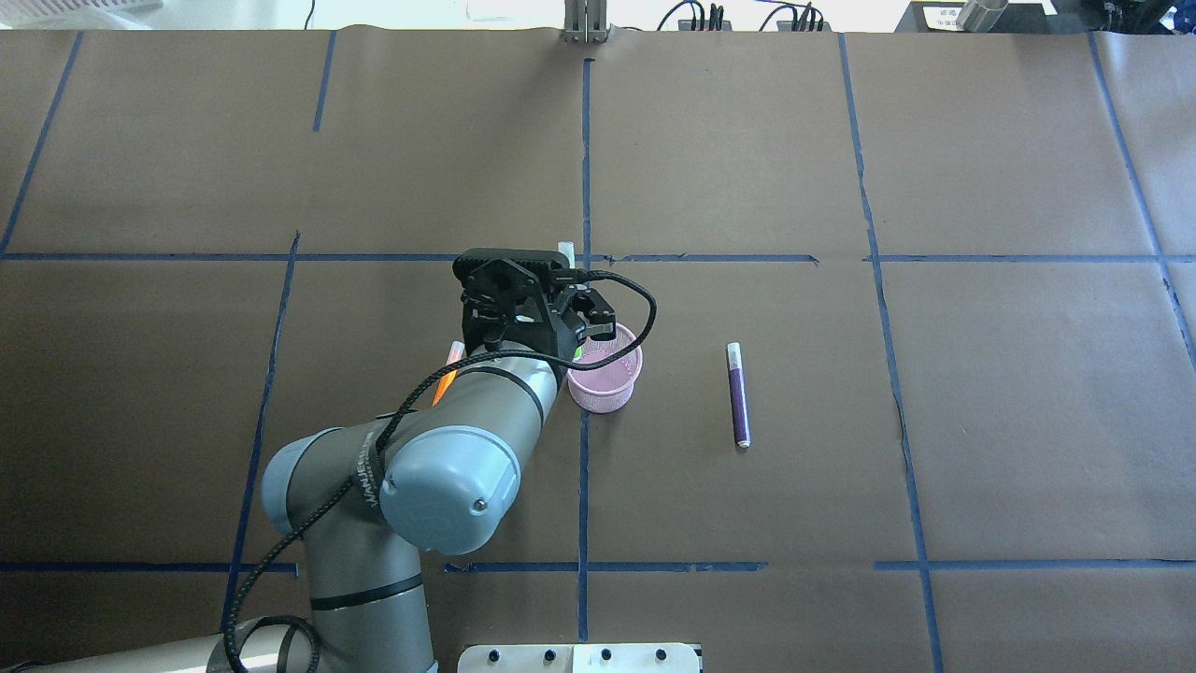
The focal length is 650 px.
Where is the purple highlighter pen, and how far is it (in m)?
(734, 350), 0.851 m
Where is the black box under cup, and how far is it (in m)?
(1019, 17), 1.105 m
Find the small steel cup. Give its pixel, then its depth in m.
(976, 16), 1.075 m
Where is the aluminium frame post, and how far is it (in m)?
(585, 21), 0.992 m
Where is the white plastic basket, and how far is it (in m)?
(20, 14), 1.142 m
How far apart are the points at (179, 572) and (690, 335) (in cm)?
66.6
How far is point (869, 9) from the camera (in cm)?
119.9
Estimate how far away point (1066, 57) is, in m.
1.03
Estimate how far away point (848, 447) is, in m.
0.81
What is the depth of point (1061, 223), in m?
0.93
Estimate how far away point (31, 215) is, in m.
0.91
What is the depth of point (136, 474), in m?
0.79
